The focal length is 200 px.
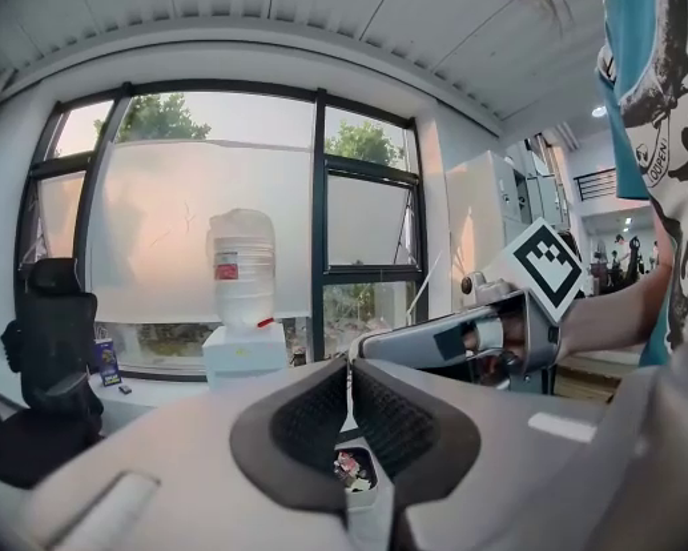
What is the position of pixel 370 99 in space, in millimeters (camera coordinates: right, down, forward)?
(222, -1529, 1377)

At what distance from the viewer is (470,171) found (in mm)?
1129

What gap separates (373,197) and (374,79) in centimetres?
97.5

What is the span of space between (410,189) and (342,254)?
0.87 m

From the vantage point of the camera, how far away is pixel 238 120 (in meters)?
1.13

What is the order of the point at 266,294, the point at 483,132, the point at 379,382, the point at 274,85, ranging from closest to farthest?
the point at 379,382 → the point at 266,294 → the point at 274,85 → the point at 483,132

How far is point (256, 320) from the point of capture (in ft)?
2.33

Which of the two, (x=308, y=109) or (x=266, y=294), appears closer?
(x=266, y=294)

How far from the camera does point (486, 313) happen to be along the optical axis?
12.6 centimetres

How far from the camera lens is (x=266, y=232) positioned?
0.74m

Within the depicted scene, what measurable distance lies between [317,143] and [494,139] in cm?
216.4

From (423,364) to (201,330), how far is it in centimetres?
146.6

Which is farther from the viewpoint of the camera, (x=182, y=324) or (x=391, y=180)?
(x=391, y=180)

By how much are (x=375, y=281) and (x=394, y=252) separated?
34.3 centimetres

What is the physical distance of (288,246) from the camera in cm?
128.6

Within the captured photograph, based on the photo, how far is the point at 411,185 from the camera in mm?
1607

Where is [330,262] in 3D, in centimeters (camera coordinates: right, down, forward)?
(-9.4, -8.9, 140.8)

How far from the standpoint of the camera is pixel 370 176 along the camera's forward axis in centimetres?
145.3

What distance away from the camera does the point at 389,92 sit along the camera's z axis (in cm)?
128.7

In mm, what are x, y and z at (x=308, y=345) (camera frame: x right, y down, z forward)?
(-243, 473, 1313)

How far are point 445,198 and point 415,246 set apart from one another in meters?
0.46

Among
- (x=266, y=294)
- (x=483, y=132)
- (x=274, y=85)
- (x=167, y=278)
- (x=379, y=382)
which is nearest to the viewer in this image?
(x=379, y=382)

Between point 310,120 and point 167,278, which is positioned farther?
point 310,120
